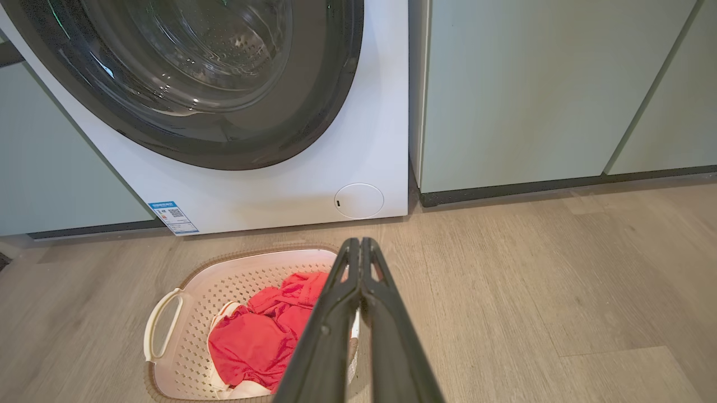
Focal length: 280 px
real distance the surface at (416, 173) to the surface at (196, 66) (cm)	45
the surface at (116, 283) to the surface at (403, 177) dist (cm)	74
the surface at (116, 283) camera distance (cm)	67
the surface at (565, 261) / the surface at (582, 78) distance (cm)	35
camera-to-surface at (416, 173) distance (cm)	60
the surface at (565, 261)-the surface at (253, 97) closer to camera	surface at (253, 97)
